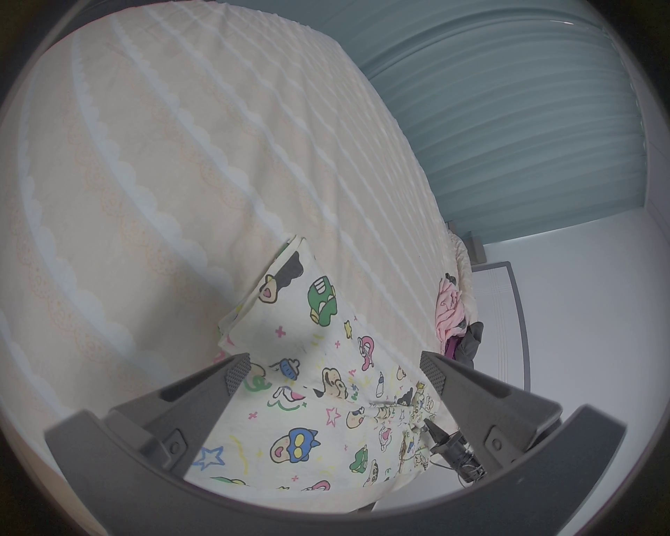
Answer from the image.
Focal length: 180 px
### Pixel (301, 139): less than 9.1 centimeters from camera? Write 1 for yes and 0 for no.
0

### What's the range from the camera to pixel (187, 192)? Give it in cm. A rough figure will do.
11 centimeters

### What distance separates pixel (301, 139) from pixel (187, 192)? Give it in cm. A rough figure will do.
17 centimeters

